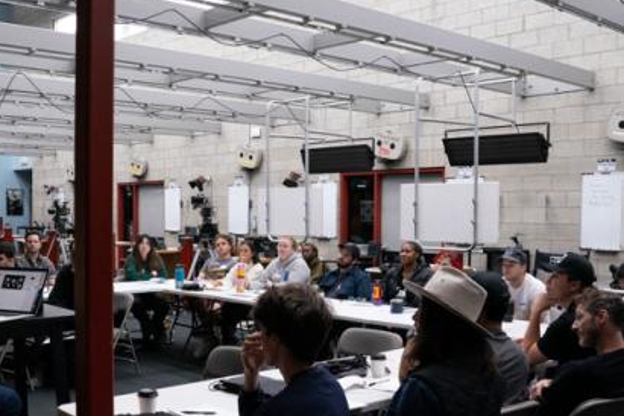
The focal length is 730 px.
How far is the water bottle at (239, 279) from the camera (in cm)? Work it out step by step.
Edge pixels: (239, 262), (239, 292)
Physical size ~ 29.6 cm
Size in the image = 292 - 262 = 30 px
Depth = focal length * physical size / size in the image = 730 * 29.6 / 30 = 720.3 cm
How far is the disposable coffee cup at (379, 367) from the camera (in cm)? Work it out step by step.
Edge pixels: (378, 353), (378, 378)
Physical size ~ 11.4 cm
Size in the image = 378 - 353 = 25 px
Depth = focal length * physical size / size in the image = 730 * 11.4 / 25 = 332.9 cm
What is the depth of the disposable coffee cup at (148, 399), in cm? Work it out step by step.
Edge pixels: (147, 387), (147, 413)
Physical size ~ 9.7 cm
Size in the image = 413 - 387 = 26 px
Depth = focal length * physical size / size in the image = 730 * 9.7 / 26 = 272.3 cm
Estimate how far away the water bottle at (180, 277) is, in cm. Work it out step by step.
Edge pixels: (179, 264), (179, 288)
Physical size ~ 23.9 cm
Size in the image = 288 - 264 = 24 px
Depth = focal length * physical size / size in the image = 730 * 23.9 / 24 = 727.0 cm
